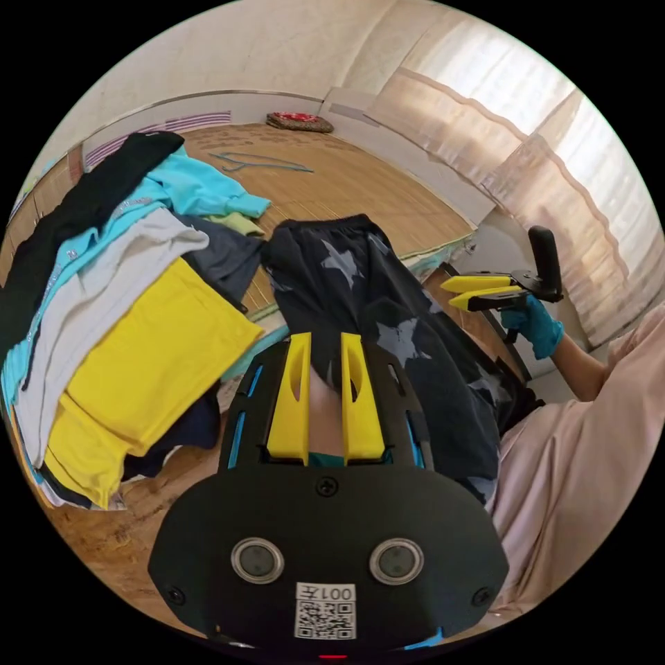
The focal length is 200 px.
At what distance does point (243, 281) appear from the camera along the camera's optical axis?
25.5 centimetres

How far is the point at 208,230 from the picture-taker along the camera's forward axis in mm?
256

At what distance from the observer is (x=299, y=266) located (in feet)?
0.809

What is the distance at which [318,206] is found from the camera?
1.401 feet

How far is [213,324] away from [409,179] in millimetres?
1409

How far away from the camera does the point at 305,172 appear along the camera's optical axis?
53.8 centimetres

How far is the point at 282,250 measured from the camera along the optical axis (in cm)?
25.4

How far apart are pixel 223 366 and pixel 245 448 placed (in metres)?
0.159

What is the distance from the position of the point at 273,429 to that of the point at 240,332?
6.81 inches

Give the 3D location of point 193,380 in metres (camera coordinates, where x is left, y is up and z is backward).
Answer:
(0.151, -0.046, -0.173)

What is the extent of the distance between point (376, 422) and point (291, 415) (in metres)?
0.033

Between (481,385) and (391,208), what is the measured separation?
637 millimetres

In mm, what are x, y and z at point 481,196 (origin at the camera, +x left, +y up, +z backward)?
(-984, 945, -874)

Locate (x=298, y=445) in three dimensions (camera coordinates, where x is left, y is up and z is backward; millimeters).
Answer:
(13, -38, -63)

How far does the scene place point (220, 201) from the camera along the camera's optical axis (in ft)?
0.885

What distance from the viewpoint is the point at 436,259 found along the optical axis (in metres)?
0.583

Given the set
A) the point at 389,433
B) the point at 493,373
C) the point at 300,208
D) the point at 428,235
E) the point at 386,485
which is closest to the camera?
the point at 386,485

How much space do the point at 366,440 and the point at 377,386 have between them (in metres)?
0.027

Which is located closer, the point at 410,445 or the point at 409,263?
the point at 410,445

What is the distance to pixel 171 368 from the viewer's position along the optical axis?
0.164 metres

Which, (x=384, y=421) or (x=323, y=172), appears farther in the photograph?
(x=323, y=172)

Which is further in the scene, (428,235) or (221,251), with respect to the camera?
(428,235)

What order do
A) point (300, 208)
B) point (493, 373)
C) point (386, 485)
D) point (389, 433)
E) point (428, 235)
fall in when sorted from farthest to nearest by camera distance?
point (428, 235), point (300, 208), point (493, 373), point (389, 433), point (386, 485)
